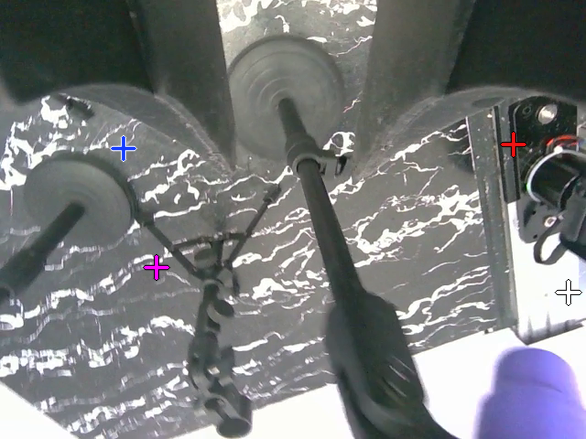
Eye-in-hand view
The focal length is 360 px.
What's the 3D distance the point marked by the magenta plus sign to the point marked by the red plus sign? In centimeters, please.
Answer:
44.6
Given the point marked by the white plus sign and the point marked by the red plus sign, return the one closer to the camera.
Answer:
point marked by the red plus sign
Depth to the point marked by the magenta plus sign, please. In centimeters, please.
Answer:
44.0
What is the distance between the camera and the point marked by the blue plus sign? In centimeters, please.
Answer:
36.5
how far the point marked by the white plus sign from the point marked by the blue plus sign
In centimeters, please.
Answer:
64.7
